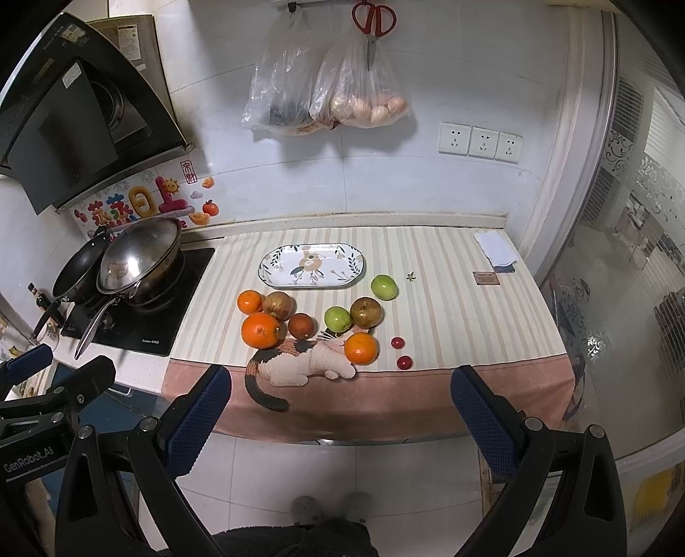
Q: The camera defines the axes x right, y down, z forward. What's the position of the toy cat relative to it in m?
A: [-0.081, 0.149, 0.531]
